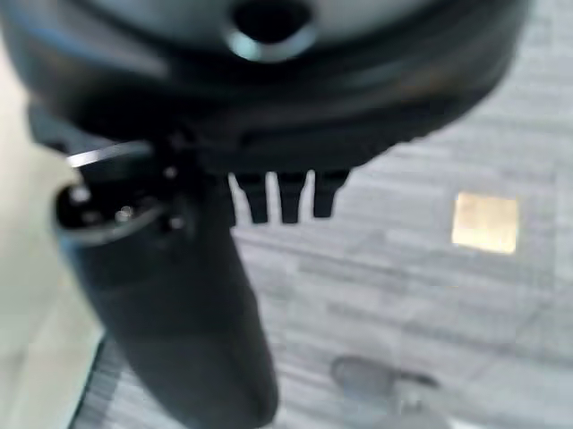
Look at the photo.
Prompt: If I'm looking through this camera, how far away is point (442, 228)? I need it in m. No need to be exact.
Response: 0.57 meters

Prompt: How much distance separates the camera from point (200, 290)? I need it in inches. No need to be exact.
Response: 3 inches

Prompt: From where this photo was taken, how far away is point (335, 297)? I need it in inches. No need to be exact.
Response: 23 inches

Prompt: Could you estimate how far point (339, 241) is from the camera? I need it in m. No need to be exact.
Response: 0.61 meters

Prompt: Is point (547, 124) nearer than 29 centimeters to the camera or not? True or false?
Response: false

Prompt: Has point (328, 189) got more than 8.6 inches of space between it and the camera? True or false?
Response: false

